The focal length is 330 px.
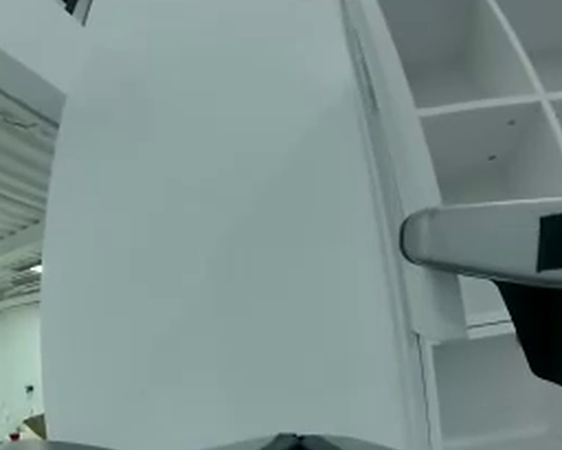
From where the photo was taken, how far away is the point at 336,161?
0.757m

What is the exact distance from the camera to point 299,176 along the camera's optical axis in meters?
0.776

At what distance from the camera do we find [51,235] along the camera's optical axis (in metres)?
1.051

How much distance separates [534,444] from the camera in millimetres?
429

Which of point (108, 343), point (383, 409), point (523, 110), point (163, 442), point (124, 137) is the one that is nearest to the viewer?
point (523, 110)

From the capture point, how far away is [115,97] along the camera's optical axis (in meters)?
1.126

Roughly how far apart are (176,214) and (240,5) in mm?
750

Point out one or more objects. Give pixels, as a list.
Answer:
- door (354,51)

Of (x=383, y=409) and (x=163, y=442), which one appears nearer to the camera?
(x=383, y=409)

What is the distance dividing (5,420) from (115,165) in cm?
582.0

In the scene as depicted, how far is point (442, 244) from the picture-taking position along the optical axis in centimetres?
13.3

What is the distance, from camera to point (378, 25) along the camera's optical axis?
0.192m

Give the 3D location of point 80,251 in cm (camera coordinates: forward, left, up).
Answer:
(97.0, 64.2, -6.9)

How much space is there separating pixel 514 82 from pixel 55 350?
4.500 feet

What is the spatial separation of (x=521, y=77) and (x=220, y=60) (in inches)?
31.95

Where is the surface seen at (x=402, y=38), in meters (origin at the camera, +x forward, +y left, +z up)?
(0.693, -0.269, 0.429)

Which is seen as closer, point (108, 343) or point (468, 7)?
point (468, 7)

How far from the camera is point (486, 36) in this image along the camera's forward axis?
0.570 meters
